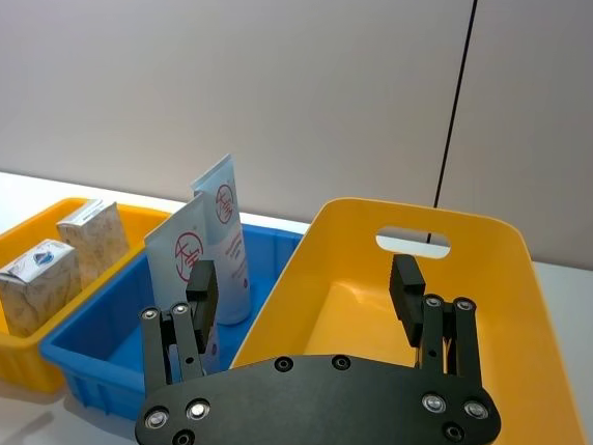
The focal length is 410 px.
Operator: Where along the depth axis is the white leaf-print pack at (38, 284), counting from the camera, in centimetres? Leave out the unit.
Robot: 35.2
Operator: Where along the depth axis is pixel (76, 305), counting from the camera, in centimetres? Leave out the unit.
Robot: 35.9
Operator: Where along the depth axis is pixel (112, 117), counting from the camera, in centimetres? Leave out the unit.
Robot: 65.3
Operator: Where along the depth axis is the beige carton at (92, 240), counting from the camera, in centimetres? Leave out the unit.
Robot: 43.6
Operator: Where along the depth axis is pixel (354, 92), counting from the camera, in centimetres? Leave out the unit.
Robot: 53.0
